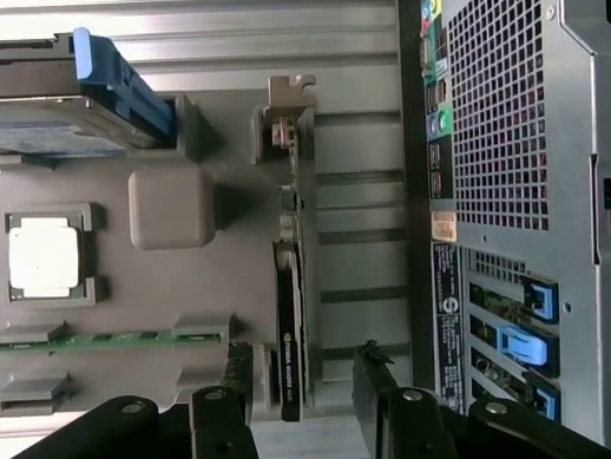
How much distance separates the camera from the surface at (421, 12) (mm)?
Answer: ~290mm.
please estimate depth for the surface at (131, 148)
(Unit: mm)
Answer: ~255mm.
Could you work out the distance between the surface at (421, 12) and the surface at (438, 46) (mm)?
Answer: ~36mm.
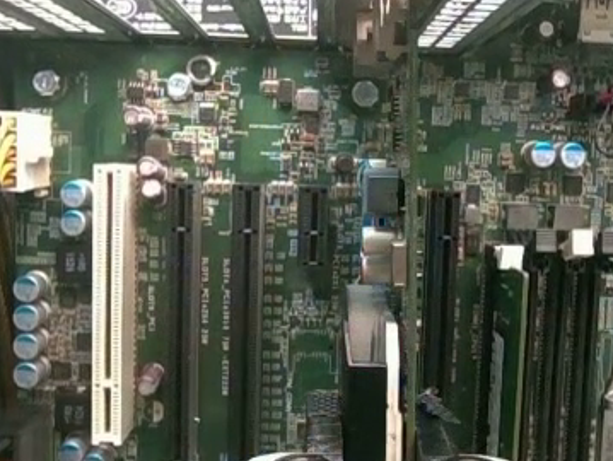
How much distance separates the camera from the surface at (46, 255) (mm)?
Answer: ~218mm.
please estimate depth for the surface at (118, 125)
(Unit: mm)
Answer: ~215mm.
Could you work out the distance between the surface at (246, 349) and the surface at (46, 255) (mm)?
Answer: ~70mm.
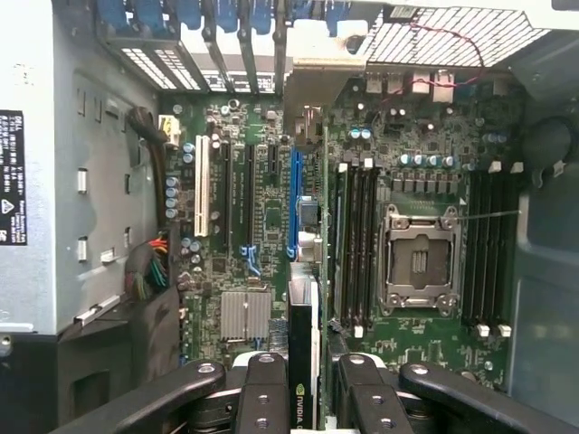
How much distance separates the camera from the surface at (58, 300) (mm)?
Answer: ~176mm.
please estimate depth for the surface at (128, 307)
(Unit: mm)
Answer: ~230mm.
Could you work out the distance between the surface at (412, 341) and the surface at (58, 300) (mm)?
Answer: ~288mm.
